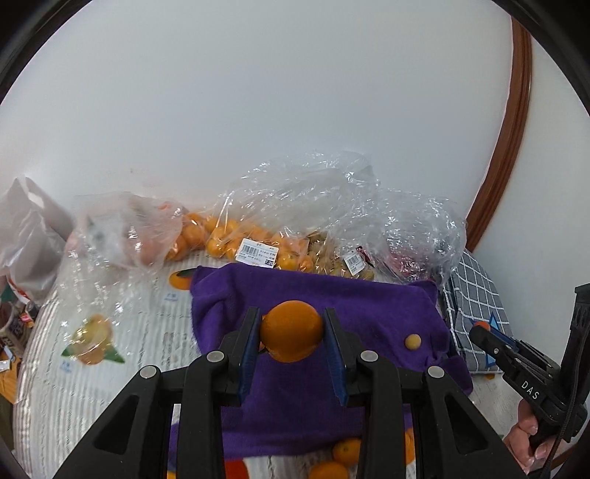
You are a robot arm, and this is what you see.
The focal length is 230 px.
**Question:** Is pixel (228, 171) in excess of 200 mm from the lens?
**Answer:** yes

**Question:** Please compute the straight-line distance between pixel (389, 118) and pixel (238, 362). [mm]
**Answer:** approx. 464 mm

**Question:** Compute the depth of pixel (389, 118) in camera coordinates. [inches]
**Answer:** approx. 13.9 in

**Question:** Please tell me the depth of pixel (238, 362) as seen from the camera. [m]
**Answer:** approx. 0.075 m

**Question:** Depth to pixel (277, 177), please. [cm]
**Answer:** approx. 34.5 cm

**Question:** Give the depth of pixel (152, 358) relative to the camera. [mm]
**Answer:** approx. 186 mm

